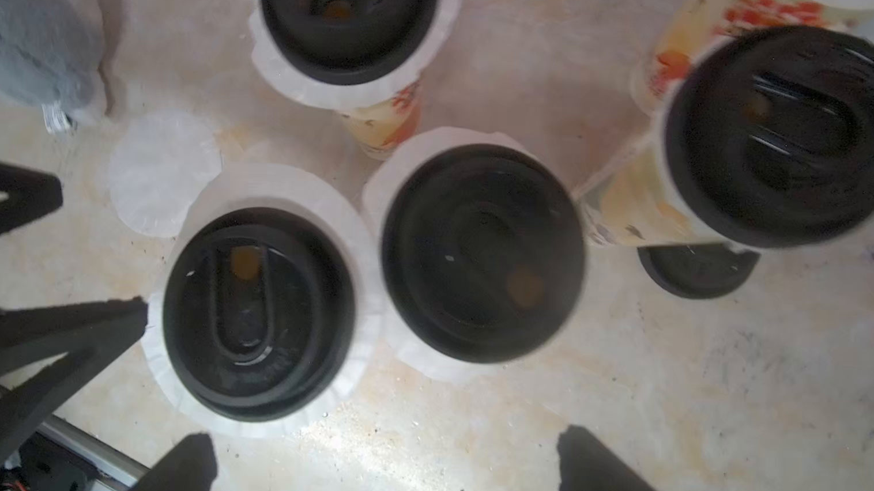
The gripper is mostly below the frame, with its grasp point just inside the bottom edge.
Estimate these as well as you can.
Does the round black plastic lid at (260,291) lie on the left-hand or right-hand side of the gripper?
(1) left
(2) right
1
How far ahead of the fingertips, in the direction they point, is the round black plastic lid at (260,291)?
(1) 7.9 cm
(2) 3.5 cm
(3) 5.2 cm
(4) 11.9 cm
1
